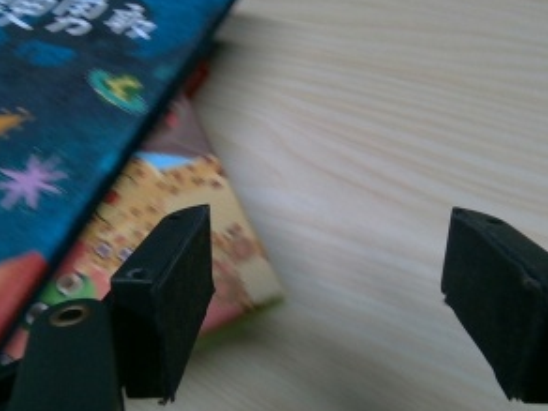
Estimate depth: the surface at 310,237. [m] 0.158
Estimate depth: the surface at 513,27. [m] 0.216
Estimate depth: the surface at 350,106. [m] 0.194
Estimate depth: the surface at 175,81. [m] 0.160
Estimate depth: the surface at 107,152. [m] 0.140
